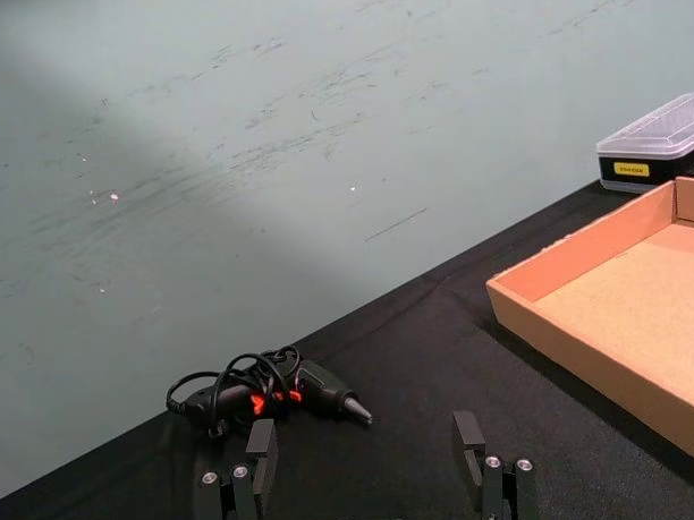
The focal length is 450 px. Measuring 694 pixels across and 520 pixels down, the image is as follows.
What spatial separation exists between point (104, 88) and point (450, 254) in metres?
0.592

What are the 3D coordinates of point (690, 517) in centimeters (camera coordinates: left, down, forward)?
(-15.4, 11.6, 20.1)

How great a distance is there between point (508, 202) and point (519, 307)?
535mm

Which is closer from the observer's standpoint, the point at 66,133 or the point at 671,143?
the point at 671,143

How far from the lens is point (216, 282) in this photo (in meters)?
0.692

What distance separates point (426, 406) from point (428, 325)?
0.092 meters

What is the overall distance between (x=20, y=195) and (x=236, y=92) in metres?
0.315

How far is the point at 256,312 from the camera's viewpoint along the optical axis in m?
0.727

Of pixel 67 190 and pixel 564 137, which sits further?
pixel 564 137

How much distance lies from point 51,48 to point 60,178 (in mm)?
160

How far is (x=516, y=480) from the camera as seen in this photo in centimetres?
13.5

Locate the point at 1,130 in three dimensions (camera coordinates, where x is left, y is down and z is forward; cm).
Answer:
(43.3, -16.2, 55.3)

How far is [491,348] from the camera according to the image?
0.342 meters

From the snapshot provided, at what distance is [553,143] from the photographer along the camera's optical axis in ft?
2.607

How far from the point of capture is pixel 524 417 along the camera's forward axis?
0.278m

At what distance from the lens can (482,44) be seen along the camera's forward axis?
70.0 centimetres

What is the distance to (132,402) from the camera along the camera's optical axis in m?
0.711

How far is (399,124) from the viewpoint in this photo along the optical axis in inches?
27.58

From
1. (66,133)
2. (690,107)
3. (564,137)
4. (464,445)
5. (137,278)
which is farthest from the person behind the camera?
(564,137)

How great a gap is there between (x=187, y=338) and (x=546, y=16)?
77.6cm

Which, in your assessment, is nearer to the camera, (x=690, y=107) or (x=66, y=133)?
(x=690, y=107)

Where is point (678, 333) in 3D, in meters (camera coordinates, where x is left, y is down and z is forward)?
(-0.214, 0.048, 0.286)

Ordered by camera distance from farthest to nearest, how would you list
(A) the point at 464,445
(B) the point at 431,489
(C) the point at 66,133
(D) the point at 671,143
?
(C) the point at 66,133 → (D) the point at 671,143 → (B) the point at 431,489 → (A) the point at 464,445
